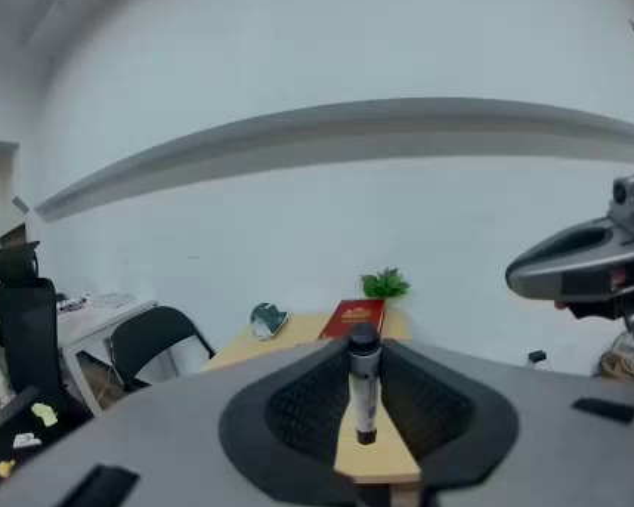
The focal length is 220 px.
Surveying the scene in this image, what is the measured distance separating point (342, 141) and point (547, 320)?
4.016 feet

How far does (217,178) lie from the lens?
94.7 centimetres

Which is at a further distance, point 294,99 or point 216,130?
point 216,130

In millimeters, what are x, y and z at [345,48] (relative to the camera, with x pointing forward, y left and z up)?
(554, -59, 669)

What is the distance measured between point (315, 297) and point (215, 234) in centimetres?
52.9

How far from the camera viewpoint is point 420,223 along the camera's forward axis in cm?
76.4

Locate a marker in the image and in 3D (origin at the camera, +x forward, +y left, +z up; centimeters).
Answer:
(362,386), at (11.8, -2.3, -7.7)

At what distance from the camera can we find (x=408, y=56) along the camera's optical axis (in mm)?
506

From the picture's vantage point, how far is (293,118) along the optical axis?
0.720 meters

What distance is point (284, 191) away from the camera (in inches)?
34.54

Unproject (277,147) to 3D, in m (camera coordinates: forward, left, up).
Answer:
(0.851, 0.173, 0.423)

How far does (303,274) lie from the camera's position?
92.1 centimetres

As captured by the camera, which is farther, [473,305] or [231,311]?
[231,311]

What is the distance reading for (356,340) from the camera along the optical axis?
106mm

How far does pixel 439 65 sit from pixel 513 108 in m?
0.326

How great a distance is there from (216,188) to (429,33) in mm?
1030

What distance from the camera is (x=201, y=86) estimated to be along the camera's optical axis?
72.0 centimetres

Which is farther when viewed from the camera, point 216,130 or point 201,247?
point 201,247
